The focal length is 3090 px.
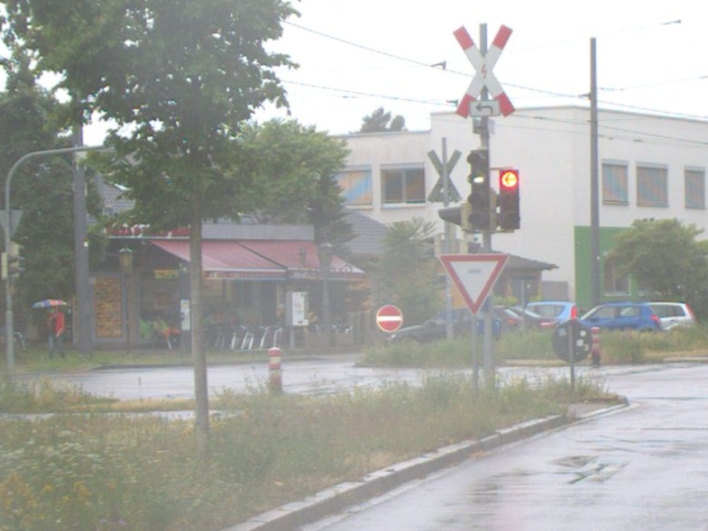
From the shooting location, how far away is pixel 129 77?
24.0m

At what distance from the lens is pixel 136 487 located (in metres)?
17.8

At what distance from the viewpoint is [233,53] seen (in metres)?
23.6

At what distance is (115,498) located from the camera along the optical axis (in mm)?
18507

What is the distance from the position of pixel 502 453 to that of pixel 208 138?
766 centimetres

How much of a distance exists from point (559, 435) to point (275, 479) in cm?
1282

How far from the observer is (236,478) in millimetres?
20500

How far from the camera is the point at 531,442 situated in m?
37.0

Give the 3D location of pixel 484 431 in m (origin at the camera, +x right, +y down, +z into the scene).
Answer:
(1.38, 1.73, 32.53)

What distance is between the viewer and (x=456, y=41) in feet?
138

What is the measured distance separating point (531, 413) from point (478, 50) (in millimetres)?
7060

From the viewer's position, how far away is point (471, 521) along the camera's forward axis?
37.0 meters

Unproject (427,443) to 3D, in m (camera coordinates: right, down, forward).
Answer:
(0.68, 1.65, 28.98)

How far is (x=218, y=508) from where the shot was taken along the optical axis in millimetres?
19171

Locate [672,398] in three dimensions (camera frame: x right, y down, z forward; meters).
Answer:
(4.49, 1.86, 43.70)

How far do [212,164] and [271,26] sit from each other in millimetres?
1191
